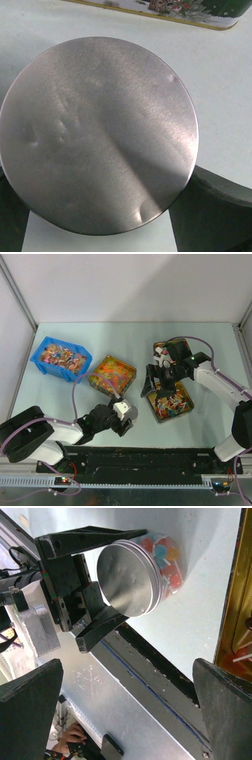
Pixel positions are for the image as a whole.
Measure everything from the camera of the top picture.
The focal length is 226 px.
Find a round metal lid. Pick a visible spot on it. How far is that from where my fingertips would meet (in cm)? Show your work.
Where the fingertips would meet: pixel (100, 153), depth: about 14.9 cm
Round metal lid: pixel (99, 137), depth: about 8.8 cm
Forward = object depth - fingertip depth = 8.8 - 14.9 = -6.1 cm
Right of the fingertips: about 0.0 cm
Down from the fingertips: about -1.4 cm
Distance = sqrt(forward^2 + right^2 + down^2) = sqrt((-6.1)^2 + 0.0^2 + (-1.4)^2) = 6.3 cm
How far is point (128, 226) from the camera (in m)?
0.082
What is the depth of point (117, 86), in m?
0.092
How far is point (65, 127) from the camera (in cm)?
8.8
